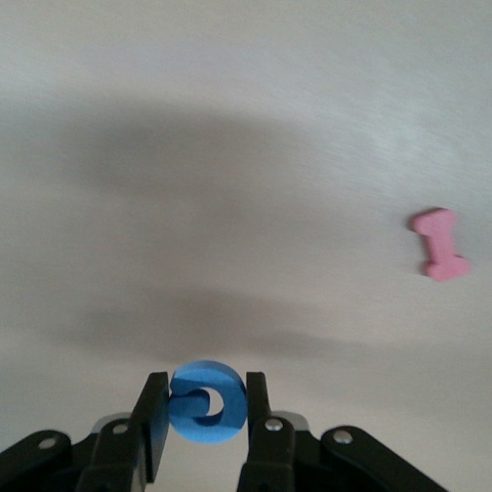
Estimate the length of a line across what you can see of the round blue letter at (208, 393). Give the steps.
Real size ≈ 3.1 cm
Opposite edges: (208, 361), (208, 443)
Size in the image = 443 − 361 = 82 px
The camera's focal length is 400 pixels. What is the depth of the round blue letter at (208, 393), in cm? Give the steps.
Depth = focal length × real size ÷ size in the image = 400 × 3.1 ÷ 82 = 15.1 cm
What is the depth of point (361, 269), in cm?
18.4
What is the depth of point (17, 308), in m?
0.202
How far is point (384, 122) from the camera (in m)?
0.167
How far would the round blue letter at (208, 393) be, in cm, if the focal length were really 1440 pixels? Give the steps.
Depth = focal length × real size ÷ size in the image = 1440 × 3.1 ÷ 82 = 54.4 cm
